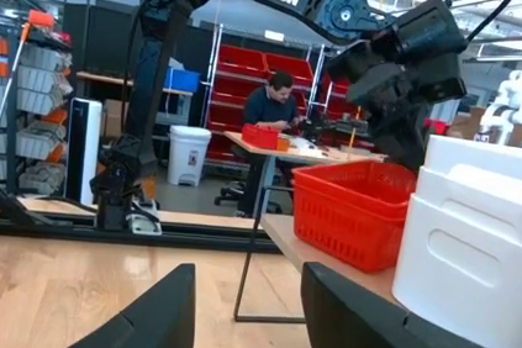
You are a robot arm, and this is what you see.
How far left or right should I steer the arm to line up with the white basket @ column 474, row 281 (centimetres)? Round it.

Should be 14 cm to the right.

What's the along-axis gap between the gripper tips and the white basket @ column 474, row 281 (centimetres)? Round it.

That'd be 10 cm.

